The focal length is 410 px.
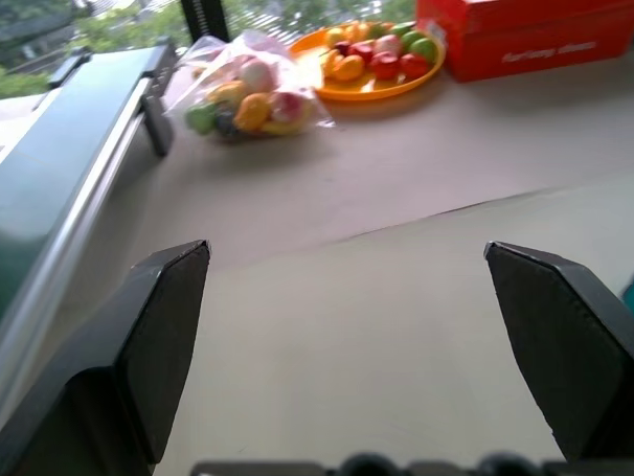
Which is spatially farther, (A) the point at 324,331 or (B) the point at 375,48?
(B) the point at 375,48

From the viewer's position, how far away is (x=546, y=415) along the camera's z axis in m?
0.08

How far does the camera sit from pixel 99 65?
0.45 meters

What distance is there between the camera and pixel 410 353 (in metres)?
0.25

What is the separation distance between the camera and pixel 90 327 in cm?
6.4

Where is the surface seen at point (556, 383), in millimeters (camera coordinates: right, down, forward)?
(44, 27, 75)

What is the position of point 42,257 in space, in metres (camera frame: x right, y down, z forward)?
(-0.169, 0.012, 0.249)

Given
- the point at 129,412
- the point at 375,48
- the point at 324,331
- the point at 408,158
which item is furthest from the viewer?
the point at 375,48

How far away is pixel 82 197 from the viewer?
28.9 centimetres

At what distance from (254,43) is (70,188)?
0.26 m

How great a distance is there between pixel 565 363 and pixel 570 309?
0.033 ft

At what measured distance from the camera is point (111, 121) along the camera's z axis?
1.175ft

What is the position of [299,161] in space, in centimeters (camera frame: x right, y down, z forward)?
(-1.7, -7.5, 40.2)

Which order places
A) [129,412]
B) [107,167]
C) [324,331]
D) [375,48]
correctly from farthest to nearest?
[375,48] > [107,167] > [324,331] > [129,412]

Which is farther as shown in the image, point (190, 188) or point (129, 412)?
point (190, 188)

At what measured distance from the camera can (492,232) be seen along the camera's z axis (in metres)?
0.31

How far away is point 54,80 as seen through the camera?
0.43 meters

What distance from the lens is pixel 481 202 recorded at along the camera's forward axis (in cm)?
33.0

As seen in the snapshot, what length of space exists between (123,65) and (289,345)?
1.216 feet

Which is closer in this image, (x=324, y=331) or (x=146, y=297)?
(x=146, y=297)

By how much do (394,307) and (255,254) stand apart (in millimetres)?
116

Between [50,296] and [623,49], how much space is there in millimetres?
593

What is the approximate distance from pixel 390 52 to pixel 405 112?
0.274ft
